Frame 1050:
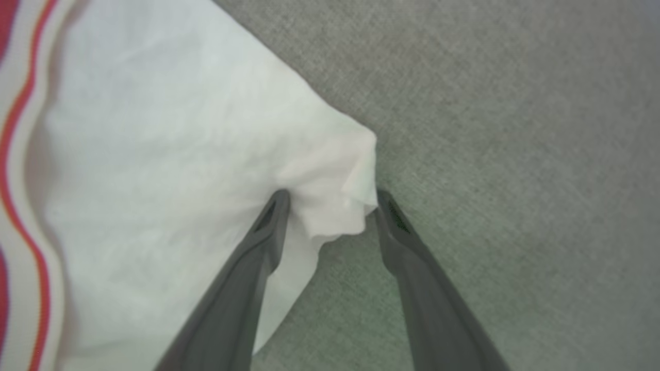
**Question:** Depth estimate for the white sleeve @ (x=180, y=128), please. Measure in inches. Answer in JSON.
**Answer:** {"estimate_in": 3.3}

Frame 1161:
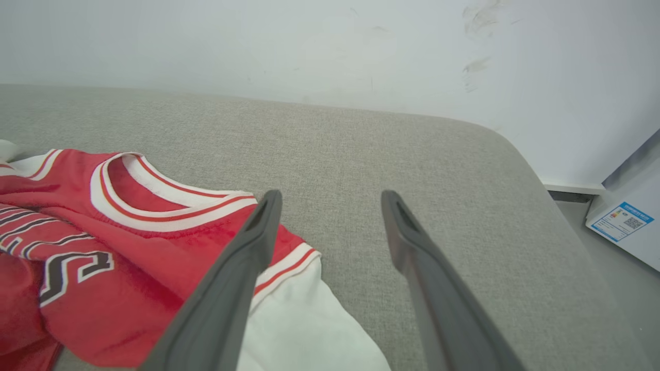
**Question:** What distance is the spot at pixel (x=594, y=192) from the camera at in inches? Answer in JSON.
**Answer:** {"estimate_in": 28.0}

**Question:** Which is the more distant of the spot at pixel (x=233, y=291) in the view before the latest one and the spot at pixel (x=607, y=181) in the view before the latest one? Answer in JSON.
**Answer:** {"estimate": "spot at pixel (x=607, y=181) in the view before the latest one"}

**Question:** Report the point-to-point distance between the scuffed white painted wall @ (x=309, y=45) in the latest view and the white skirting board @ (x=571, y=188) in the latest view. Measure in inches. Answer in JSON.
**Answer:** {"estimate_in": 33.3}

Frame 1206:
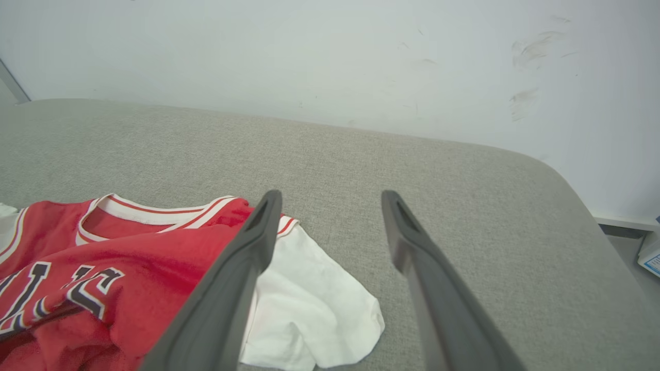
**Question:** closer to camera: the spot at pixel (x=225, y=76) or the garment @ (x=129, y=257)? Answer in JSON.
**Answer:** {"estimate": "garment @ (x=129, y=257)"}

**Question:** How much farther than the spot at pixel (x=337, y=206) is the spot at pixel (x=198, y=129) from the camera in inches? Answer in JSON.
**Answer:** {"estimate_in": 4.8}

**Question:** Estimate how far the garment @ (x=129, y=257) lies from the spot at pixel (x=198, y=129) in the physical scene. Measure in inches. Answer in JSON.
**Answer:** {"estimate_in": 10.7}

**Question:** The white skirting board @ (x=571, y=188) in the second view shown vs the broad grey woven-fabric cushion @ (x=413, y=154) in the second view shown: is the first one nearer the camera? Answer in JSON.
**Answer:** {"estimate": false}

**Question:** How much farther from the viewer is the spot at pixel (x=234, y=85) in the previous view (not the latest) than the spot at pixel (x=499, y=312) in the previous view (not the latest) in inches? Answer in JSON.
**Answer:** {"estimate_in": 15.4}

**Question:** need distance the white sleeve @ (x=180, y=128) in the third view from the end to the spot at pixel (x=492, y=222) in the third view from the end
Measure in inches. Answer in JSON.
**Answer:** {"estimate_in": 4.9}

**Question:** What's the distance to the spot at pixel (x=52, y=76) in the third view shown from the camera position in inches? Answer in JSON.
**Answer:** {"estimate_in": 28.4}

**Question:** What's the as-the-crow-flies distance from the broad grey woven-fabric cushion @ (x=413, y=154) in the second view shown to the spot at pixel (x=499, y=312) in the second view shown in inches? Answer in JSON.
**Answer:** {"estimate_in": 7.4}

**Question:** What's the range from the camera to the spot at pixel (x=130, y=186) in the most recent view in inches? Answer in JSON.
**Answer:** {"estimate_in": 11.7}

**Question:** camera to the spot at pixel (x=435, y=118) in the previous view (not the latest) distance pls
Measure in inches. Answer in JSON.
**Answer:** {"estimate_in": 16.3}

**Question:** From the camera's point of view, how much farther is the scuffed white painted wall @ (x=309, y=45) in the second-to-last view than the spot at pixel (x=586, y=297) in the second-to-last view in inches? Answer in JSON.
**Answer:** {"estimate_in": 11.9}

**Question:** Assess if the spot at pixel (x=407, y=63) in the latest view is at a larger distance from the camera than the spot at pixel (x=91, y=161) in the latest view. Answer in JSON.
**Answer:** {"estimate": true}

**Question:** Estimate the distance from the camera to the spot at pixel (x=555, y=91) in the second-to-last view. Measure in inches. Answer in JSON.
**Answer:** {"estimate_in": 20.9}

